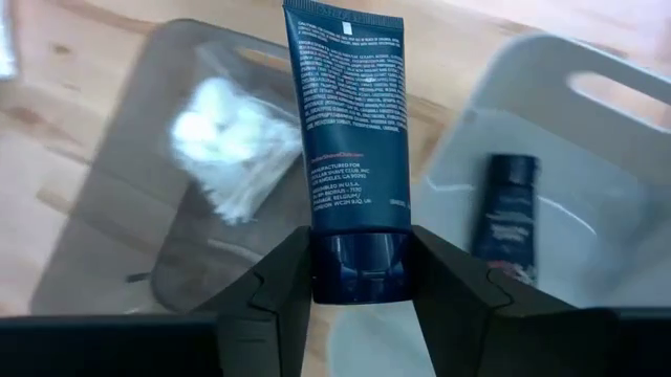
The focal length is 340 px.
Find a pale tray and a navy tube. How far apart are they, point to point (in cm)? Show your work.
Pale tray: pixel (619, 136), depth: about 19.7 cm
Navy tube: pixel (348, 125), depth: about 9.6 cm
Difference in the image plane: about 16.3 cm
Depth difference = 19.7 - 9.6 = 10.1 cm
Distance = sqrt(difference in the image plane^2 + depth difference^2) = sqrt(16.3^2 + 10.1^2) = 19.2 cm
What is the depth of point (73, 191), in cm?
28.4
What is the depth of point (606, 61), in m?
0.161
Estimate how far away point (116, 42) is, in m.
0.295
